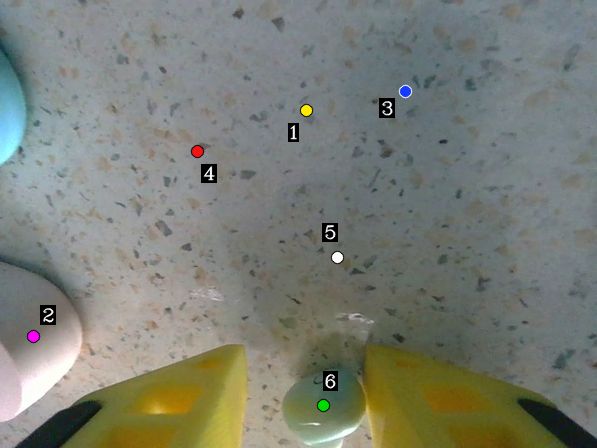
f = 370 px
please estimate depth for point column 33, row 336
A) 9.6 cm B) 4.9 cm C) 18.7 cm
A)
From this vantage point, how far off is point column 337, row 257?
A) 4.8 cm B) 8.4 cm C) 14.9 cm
B)
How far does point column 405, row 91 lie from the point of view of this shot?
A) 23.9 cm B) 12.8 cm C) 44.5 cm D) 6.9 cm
D)
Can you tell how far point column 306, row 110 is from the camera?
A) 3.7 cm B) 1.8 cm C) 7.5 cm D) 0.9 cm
C)
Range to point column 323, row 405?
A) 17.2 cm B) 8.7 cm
B)
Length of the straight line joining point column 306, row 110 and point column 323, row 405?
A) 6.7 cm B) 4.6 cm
A)
